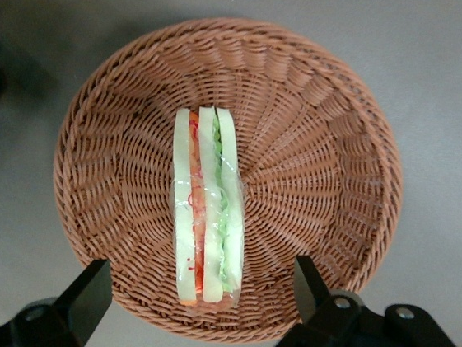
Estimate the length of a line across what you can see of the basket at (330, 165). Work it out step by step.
Real size ≈ 28.9 cm
Edges: (80, 261), (370, 95)
Size in pixels = √((370 − 80)² + (261 − 95)²) = 334 px
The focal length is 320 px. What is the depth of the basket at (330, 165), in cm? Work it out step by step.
Depth = focal length × real size ÷ size in pixels = 320 × 28.9 ÷ 334 = 27.7 cm
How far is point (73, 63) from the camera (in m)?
0.29
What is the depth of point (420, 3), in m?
0.27
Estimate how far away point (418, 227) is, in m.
0.33
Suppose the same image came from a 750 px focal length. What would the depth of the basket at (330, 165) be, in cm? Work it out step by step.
Depth = focal length × real size ÷ size in pixels = 750 × 28.9 ÷ 334 = 64.9 cm
